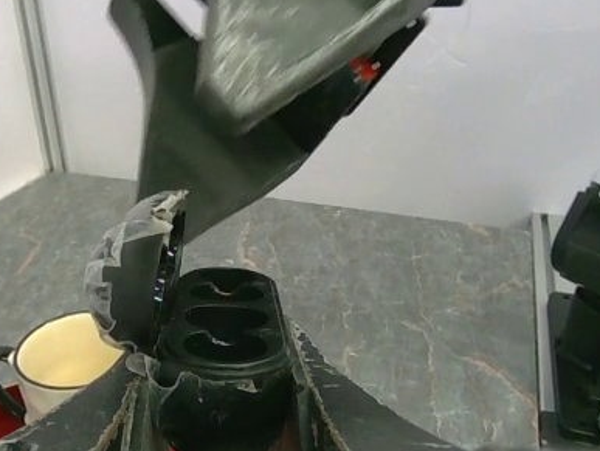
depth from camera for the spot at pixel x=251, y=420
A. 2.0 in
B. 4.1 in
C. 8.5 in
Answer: B
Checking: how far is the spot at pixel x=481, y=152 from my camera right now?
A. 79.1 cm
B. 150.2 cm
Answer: A
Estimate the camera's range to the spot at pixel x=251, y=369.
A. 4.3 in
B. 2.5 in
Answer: A
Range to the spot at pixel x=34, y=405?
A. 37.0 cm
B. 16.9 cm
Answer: A
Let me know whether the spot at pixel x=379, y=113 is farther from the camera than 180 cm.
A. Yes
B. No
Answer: B
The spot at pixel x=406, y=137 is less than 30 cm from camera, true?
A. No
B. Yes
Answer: A
